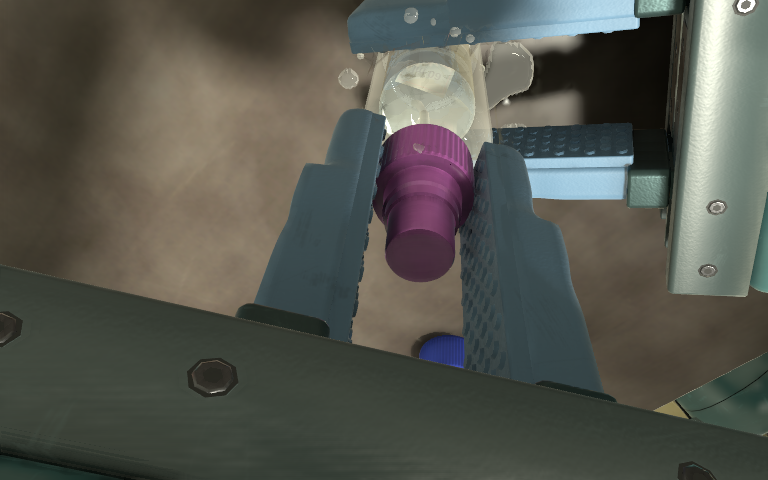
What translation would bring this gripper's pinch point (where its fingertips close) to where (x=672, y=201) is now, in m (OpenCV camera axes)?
(0.068, 0.008, 0.016)

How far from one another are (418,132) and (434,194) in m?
0.020

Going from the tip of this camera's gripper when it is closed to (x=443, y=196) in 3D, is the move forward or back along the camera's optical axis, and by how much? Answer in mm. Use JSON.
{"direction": "back", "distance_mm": 24}

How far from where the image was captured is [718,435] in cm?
6.9

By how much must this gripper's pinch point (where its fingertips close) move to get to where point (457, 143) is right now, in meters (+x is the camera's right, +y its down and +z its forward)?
(0.007, -0.003, -0.011)

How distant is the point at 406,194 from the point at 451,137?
0.073ft

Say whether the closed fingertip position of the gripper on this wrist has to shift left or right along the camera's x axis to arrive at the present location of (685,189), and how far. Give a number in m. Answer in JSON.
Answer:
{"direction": "right", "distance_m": 0.066}

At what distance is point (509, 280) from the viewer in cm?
10.5

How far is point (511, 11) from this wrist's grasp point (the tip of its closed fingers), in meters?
0.044

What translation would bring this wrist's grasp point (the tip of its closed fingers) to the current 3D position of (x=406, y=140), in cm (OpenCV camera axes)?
(-0.5, -0.3, -1.4)

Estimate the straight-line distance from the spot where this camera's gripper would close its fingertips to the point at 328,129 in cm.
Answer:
9.1

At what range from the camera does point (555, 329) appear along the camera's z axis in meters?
0.097

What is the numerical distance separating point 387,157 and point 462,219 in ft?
0.072

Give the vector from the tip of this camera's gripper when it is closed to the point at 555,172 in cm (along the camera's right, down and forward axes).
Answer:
(3.9, -0.1, 2.6)

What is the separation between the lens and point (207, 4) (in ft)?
0.688

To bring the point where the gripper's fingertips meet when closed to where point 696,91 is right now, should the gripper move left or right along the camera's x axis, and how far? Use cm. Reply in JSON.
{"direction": "right", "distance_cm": 6.1}

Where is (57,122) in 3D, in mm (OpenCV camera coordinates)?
(-127, -46, 241)

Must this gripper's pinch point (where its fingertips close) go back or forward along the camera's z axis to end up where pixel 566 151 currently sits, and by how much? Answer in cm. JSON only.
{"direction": "forward", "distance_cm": 2.6}

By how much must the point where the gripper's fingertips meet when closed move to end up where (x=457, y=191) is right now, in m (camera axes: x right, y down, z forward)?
(0.006, 0.008, -0.019)

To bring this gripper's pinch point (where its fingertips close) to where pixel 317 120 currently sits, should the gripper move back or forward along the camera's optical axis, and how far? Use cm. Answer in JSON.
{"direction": "forward", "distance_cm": 8.1}
